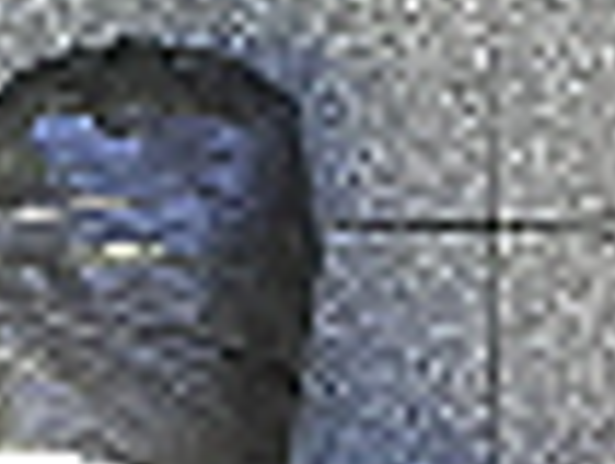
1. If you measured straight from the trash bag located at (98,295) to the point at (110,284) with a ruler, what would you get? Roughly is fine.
roughly 1 cm
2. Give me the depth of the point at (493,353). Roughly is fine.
roughly 104 cm
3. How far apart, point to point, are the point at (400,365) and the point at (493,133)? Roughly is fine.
roughly 24 cm
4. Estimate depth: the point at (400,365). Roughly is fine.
roughly 100 cm
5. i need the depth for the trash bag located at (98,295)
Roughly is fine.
roughly 67 cm
